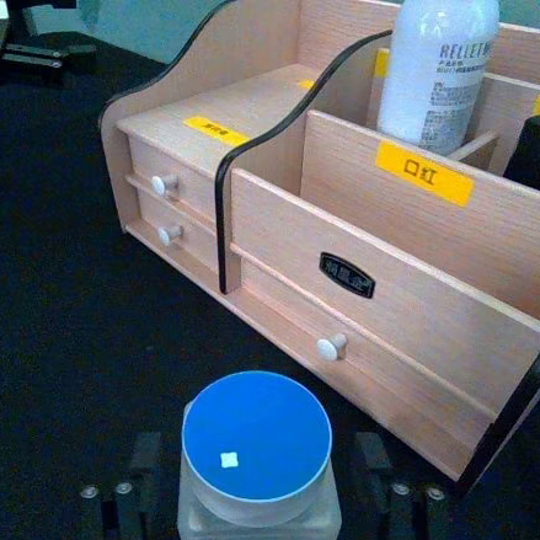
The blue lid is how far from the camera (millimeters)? 172
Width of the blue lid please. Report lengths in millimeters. 53
